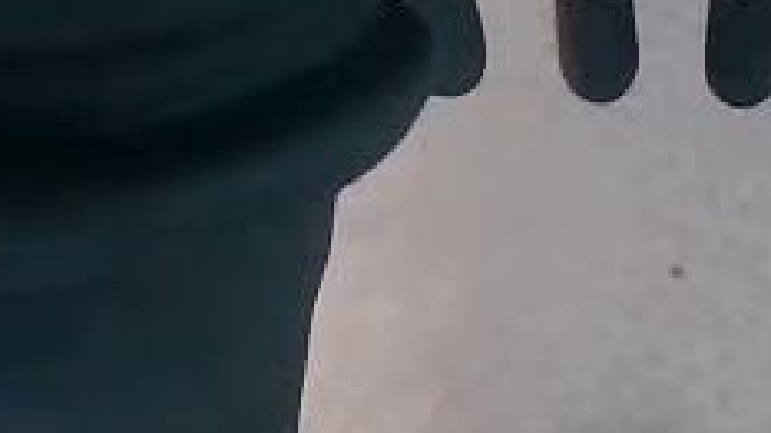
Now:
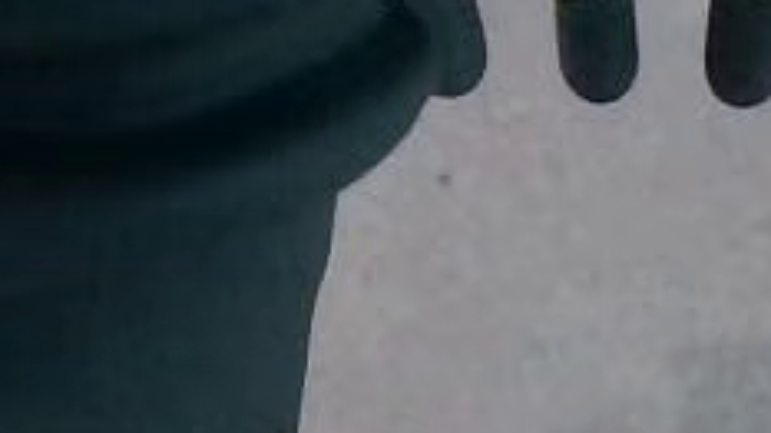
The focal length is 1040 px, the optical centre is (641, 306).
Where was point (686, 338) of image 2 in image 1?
out of view
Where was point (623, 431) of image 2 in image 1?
out of view
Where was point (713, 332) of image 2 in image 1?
out of view
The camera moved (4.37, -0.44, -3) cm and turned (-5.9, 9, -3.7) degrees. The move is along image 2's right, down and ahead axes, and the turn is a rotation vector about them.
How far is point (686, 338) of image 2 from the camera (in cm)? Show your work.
Match in image 1: out of view, so can't triangulate
Estimated depth ≈ 55.1 cm
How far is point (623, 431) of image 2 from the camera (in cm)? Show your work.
Match in image 1: out of view, so can't triangulate
Estimated depth ≈ 54.4 cm
